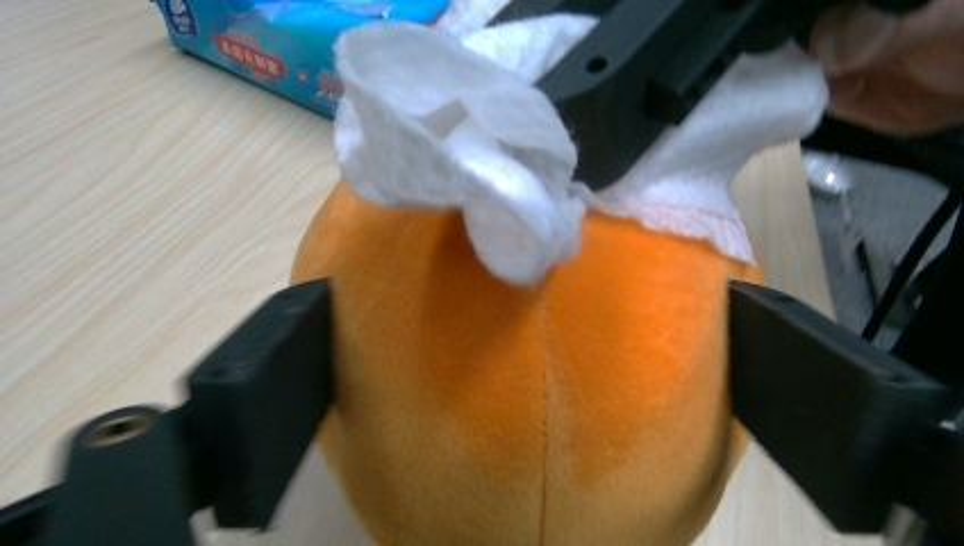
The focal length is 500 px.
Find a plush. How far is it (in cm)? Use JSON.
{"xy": [530, 426], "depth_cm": 7.5}
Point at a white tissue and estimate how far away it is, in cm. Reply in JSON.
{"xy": [424, 96], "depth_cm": 5.4}
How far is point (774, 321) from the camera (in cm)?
7.6
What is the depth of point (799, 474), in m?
0.072
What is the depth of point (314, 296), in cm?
7.9
